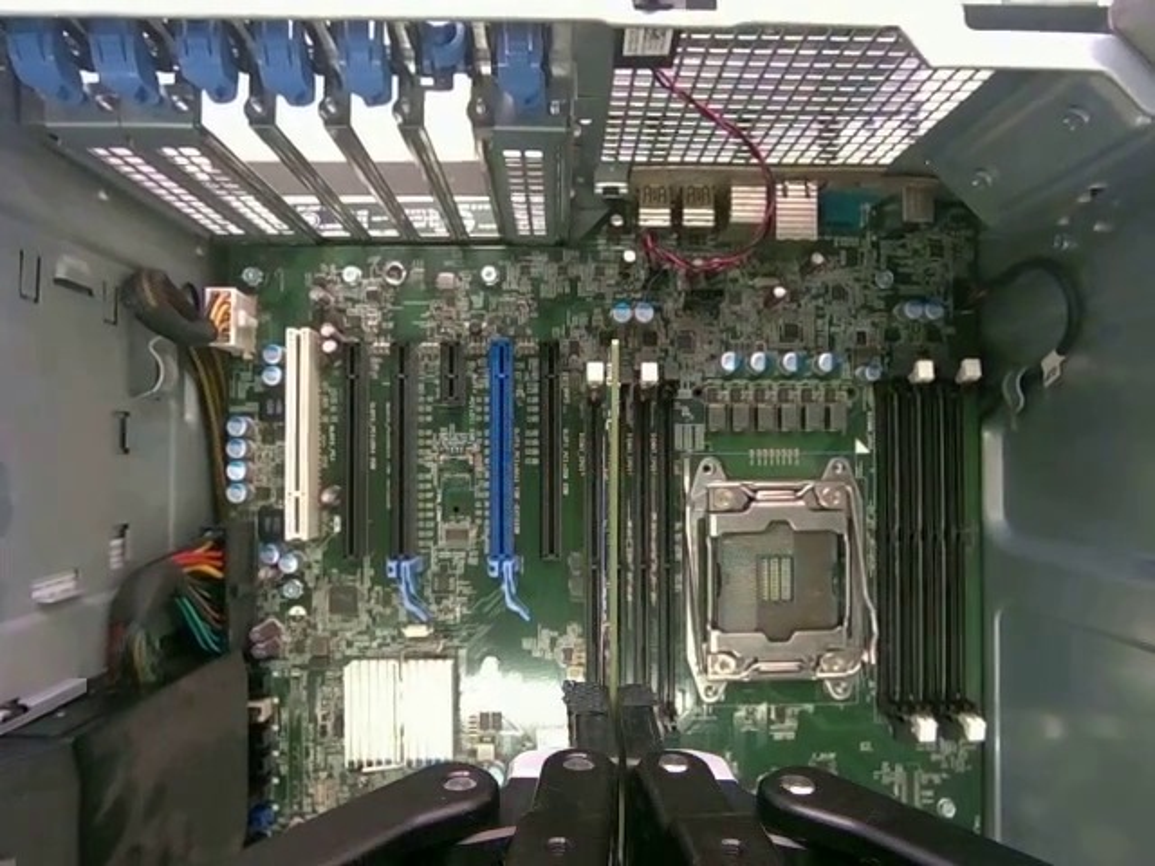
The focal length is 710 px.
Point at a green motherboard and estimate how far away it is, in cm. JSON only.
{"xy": [538, 401], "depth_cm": 30.2}
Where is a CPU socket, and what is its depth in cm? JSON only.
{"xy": [780, 608], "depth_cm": 30.1}
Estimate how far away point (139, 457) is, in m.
0.250
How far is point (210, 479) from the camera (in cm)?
29.6
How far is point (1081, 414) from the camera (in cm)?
25.3
